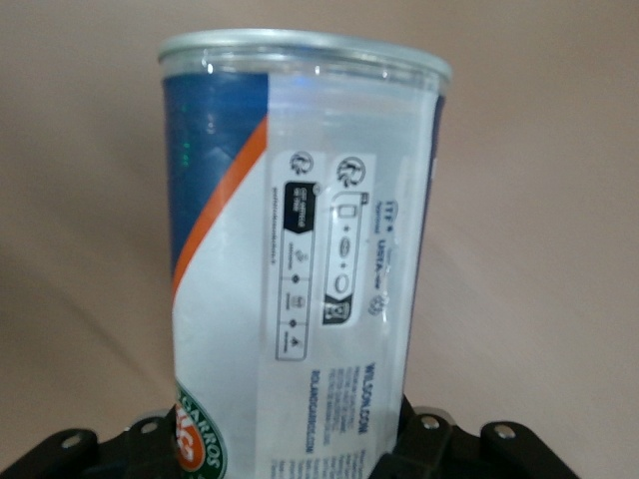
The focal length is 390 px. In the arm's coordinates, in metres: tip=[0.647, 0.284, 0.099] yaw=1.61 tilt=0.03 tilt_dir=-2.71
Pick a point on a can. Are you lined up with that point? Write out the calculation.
Can: at (300, 248)
Going straight down, the gripper lands at: (305, 317)
Offset right in the picture ≈ 0.007 m
Offset up in the picture ≈ 0.065 m
Picture right, in the arm's axes = (cos(yaw), sin(yaw)) = (cos(1.61), sin(1.61)) = (-0.039, 0.999)
Picture up, in the arm's axes = (-sin(yaw), cos(yaw)) = (-0.999, -0.039)
Move = offset right × picture right + offset up × picture up = 0.007 × (-0.039, 0.999) + 0.065 × (-0.999, -0.039) = (-0.065, 0.004) m
Target = tip + move = (0.647, 0.284) + (-0.065, 0.004) = (0.582, 0.288) m
Length of the move = √((-0.065)² + 0.004²) = 0.065 m
Lined up (within 0.02 m)? 0.065 ≥ 0.02, so no
